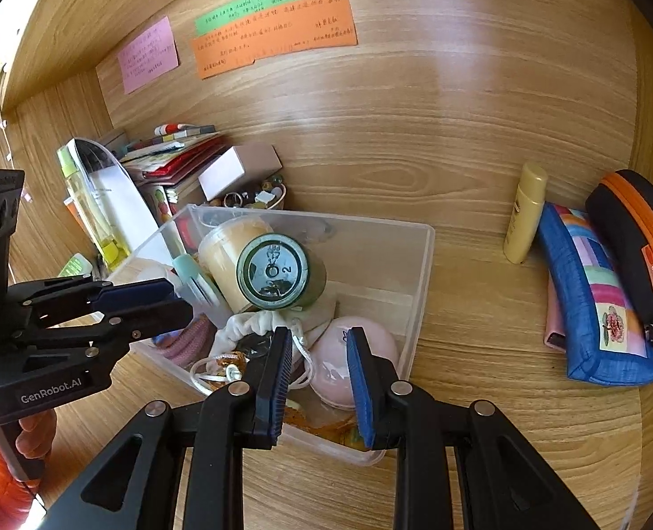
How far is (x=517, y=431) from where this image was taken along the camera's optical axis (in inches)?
2.07

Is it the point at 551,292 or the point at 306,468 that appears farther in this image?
the point at 551,292

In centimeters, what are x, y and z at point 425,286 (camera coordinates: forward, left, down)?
(15.0, -5.6, 1.2)

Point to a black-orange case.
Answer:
[642, 249]

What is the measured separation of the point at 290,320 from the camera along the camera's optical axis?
154mm

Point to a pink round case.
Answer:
[343, 365]

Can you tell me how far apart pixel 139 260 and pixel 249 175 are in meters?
0.145

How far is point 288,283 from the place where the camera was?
0.448 ft

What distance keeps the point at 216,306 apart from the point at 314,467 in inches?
5.48

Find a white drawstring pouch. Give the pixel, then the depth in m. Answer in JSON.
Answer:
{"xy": [254, 329], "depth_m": 0.153}

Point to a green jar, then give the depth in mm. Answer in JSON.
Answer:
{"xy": [281, 273], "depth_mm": 137}

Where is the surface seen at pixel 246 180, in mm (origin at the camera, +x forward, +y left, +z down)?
(283, 87, -93)

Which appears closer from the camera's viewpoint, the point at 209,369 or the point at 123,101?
the point at 209,369

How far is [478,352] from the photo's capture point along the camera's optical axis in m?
0.184

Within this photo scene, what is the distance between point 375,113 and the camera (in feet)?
0.817

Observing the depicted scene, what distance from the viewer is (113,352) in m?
0.091

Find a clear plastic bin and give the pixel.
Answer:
(419,284)

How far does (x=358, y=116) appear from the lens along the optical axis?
0.843ft

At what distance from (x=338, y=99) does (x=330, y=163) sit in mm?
77

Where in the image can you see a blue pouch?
(598,311)

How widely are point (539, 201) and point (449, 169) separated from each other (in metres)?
0.104

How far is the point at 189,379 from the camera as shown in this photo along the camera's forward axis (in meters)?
0.118
